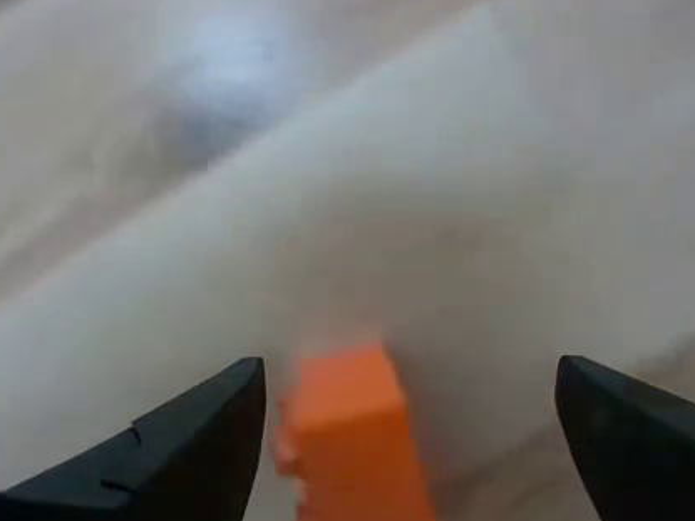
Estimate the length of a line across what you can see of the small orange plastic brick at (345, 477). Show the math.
Physical size ≈ 2.1 cm
Edges: (298, 490), (418, 459)
Size in pixels = √((418 - 298)² + (490 - 459)²) = 124 px
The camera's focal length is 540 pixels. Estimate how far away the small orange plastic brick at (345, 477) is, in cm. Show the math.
Depth = focal length × physical size / size in pixels = 540 × 2.1 / 124 = 9.1 cm
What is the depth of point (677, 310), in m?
0.122
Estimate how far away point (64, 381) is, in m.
0.115
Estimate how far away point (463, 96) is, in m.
0.108
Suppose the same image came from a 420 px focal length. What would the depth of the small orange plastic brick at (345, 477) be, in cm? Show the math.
Depth = focal length × physical size / size in pixels = 420 × 2.1 / 124 = 7.1 cm
